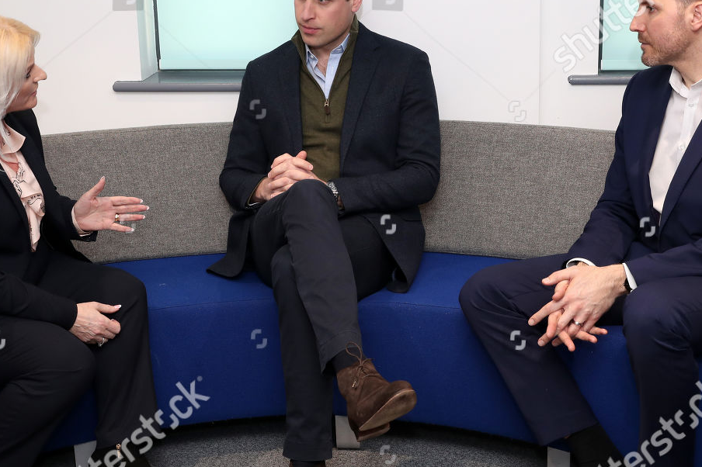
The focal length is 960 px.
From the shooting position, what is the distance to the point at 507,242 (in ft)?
10.0

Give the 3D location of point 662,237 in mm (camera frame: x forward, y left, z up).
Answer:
(2478, -811, -11)

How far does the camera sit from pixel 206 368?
9.17 feet

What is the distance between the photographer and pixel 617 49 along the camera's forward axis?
11.0 feet

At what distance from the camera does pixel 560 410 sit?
2414 mm

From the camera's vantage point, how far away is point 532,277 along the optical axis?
254 cm

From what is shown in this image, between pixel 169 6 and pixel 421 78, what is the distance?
1.13 meters

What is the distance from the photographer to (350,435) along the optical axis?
284 centimetres

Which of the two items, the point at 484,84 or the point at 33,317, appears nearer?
the point at 33,317

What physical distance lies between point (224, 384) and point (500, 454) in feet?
2.72

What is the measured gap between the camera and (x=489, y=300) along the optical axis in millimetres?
2498

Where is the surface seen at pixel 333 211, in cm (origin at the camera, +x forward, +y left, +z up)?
(259, 5, 6)

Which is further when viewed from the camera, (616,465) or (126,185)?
(126,185)

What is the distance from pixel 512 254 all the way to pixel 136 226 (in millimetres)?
1233

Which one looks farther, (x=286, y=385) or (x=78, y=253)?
(x=78, y=253)

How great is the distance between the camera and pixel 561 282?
2339mm

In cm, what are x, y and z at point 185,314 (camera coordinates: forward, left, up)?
(274, 47, -23)

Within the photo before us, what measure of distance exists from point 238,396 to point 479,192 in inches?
39.2

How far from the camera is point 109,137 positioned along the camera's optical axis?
10.3 ft

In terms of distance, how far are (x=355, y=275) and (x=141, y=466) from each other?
0.77 metres

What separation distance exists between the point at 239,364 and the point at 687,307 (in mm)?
1281
